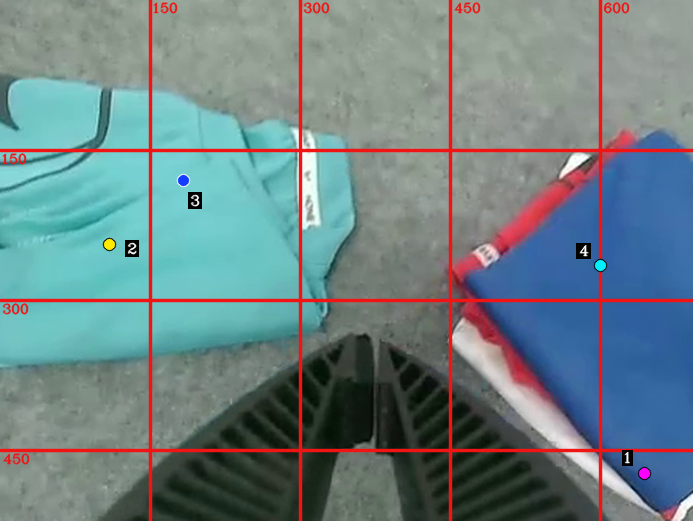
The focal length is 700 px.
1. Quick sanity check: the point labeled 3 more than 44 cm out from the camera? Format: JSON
{"value": false}
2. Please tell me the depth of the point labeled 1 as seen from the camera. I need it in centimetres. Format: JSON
{"value_cm": 29.5}
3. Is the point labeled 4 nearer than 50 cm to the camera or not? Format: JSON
{"value": true}
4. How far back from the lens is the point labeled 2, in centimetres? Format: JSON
{"value_cm": 31.0}
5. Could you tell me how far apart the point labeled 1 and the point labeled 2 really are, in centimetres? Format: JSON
{"value_cm": 24.9}
